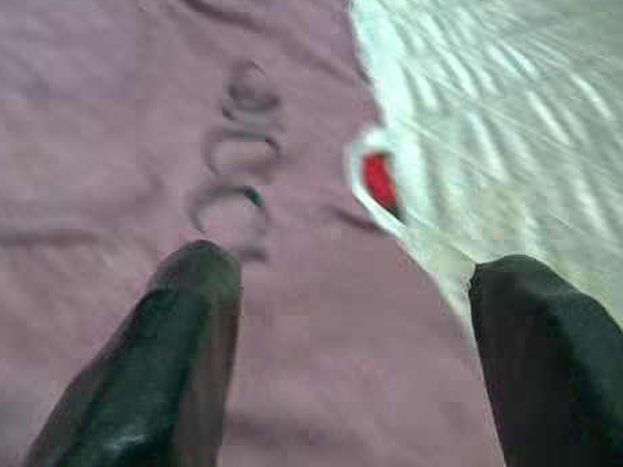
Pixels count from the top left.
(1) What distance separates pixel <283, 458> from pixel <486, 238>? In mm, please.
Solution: 215
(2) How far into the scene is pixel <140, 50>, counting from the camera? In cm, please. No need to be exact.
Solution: 41
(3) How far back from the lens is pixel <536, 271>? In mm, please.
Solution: 89
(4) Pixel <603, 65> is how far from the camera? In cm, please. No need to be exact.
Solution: 67
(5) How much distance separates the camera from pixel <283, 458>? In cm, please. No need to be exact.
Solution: 20
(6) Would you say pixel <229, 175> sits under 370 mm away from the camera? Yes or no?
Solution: yes
